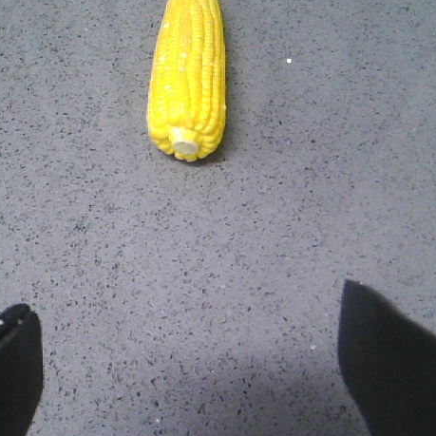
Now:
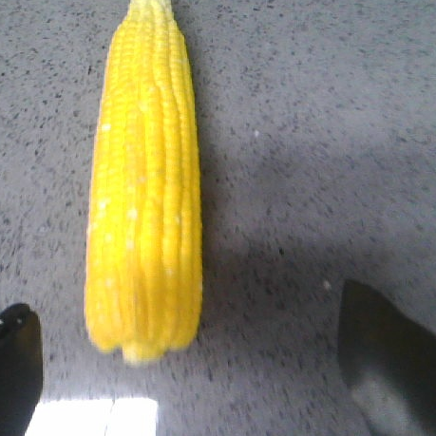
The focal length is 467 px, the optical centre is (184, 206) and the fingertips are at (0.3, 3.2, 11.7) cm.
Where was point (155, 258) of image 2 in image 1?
[197, 77]
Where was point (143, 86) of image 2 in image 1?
[192, 4]
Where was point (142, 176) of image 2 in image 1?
[190, 39]
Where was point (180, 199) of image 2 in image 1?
[213, 55]
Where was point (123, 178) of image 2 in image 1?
[177, 41]
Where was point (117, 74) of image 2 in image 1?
[175, 0]
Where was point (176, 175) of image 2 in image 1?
[211, 43]
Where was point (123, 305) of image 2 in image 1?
[176, 97]
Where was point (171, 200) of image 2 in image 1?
[208, 54]
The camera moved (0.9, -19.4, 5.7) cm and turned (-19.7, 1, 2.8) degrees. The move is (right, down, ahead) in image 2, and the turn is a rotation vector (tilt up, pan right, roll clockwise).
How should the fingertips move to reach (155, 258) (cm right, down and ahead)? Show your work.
Same point in image 1: (197, 77)
Lens distortion: small
Without the rotation = (197, 77) rotated by (19.7, -1, -2.8) degrees = (178, -123)
Shift in y = -123 - 258 = -381 px
Pixels from centre = -123 - 206 = -329 px
Depth = (focal length × move down - pixels from centre × move ahead) / shift = (467 × (-19.4) - (-329) × 5.7) / (-381) = (-9059.8 - (-1875.3)) / (-381) = -7184.5 / (-381) = 18.9 cm
Right of the camera = (x - centre x) × depth / focal length = (155 - 184) × 18.9 / 467 = -1.2 cm
Down from the camera = (y - centre y) × depth / focal length = (258 - 206) × 18.9 / 467 = 2.1 cm
From the fingertips = (right, down, depth) - fingertips = (-1.2, 2.1, 18.9) - (0.3, 3.2, 11.7) = (-1.5, -1.1, 7.2) cm
Is that point where the fingertips would close? no
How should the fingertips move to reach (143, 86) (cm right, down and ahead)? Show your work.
Same point in image 1: (192, 4)
Lens distortion: small
Without the rotation = (192, 4) rotated by (19.7, -1, -2.8) degrees = (168, -231)
Shift in y = -231 - 86 = -317 px
Pixels from centre = -231 - 206 = -437 px
Depth = (focal length × move down - pixels from centre × move ahead) / shift = (467 × (-19.4) - (-437) × 5.7) / (-317) = (-9059.8 - (-2490.9)) / (-317) = -6568.9 / (-317) = 20.7 cm
Right of the camera = (x - centre x) × depth / focal length = (143 - 184) × 20.7 / 467 = -1.8 cm
Down from the camera = (y - centre y) × depth / focal length = (86 - 206) × 20.7 / 467 = -5.3 cm
From the fingertips = (right, down, depth) - fingertips = (-1.8, -5.3, 20.7) - (0.3, 3.2, 11.7) = (-2.1, -8.5, 9.0) cm
Is that point where the fingertips would close? no
